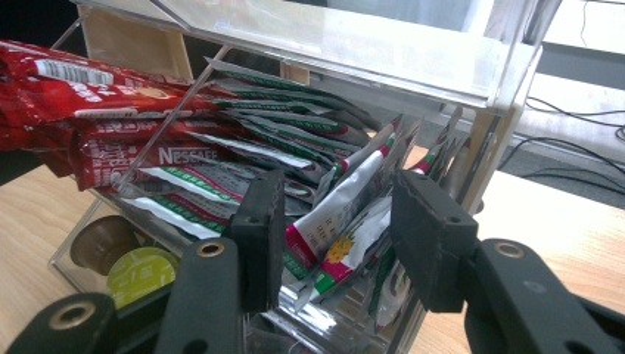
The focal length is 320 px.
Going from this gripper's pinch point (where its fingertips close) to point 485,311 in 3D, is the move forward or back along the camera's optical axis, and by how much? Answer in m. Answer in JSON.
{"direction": "back", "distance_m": 0.049}

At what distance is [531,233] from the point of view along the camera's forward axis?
1.219 feet

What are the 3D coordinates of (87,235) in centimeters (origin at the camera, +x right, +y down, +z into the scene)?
(-18.6, 4.9, 26.4)

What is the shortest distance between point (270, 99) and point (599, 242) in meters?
0.42

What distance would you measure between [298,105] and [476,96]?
73 mm

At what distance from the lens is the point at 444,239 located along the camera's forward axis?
0.226 feet

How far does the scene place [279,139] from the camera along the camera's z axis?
0.16m

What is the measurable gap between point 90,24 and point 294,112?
178 mm

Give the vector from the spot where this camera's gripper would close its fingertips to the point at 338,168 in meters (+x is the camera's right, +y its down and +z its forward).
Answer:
(0.002, -0.010, 0.020)

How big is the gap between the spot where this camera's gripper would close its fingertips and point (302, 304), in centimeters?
3.9

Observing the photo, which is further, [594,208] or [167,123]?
[594,208]

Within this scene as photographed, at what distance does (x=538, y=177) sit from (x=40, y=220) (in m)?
1.67

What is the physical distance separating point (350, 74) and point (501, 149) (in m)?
0.06

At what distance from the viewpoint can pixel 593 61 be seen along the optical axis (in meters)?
1.41

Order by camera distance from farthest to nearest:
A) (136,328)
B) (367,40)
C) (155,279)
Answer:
(155,279) > (367,40) > (136,328)

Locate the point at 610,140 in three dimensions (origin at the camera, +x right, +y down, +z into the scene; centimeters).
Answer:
(149.4, -17.8, 159.0)

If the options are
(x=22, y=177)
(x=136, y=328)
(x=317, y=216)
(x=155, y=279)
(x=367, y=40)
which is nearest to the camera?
(x=136, y=328)

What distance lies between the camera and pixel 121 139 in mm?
141

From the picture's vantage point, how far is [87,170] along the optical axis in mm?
134

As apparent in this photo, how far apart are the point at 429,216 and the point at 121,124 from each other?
129mm

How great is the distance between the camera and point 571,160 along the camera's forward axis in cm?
148.5

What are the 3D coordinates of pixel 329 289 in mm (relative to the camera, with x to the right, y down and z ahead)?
(6, 39, 111)

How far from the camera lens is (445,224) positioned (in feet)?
0.22

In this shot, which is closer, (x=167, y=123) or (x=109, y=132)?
(x=109, y=132)

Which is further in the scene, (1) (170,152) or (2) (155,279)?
(2) (155,279)

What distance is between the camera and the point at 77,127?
0.13 metres

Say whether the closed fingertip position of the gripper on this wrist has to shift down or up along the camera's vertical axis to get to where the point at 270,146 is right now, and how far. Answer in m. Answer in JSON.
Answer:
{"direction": "up", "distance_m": 0.022}
